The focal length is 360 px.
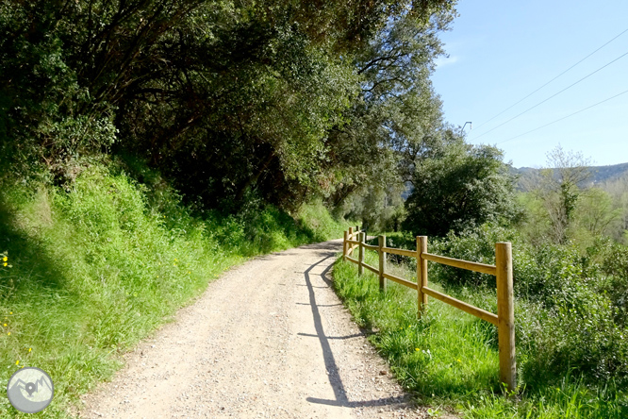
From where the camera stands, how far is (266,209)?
1839 centimetres

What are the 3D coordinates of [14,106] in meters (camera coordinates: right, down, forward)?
(-4.59, -1.58, 5.46)

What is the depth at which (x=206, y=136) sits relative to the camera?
13031 mm

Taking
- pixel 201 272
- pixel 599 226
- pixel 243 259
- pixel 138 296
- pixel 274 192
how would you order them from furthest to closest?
pixel 599 226 > pixel 274 192 > pixel 243 259 > pixel 201 272 > pixel 138 296

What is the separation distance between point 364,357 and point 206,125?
32.2ft

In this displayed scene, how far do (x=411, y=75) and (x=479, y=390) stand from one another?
17.7m

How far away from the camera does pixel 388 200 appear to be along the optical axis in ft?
187

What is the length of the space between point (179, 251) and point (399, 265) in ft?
21.2

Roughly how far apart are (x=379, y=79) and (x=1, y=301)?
18274mm

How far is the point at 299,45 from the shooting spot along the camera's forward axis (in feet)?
28.6

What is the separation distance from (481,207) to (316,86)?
1400cm

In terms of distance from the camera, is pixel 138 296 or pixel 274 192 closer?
pixel 138 296

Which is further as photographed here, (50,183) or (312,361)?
(50,183)

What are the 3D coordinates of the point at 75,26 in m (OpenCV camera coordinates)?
(-4.57, -3.51, 6.85)

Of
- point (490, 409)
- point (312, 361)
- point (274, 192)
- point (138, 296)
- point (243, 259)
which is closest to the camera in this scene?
point (490, 409)

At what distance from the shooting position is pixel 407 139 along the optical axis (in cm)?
2027

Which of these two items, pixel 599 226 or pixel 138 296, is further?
pixel 599 226

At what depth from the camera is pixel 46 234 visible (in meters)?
5.26

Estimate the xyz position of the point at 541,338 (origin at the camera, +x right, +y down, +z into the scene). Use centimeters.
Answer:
(291, 165, 456)

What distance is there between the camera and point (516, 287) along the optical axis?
8.20 m

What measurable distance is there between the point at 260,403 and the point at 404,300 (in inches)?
139

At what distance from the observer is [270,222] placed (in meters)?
17.4

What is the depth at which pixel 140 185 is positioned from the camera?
8.66 m
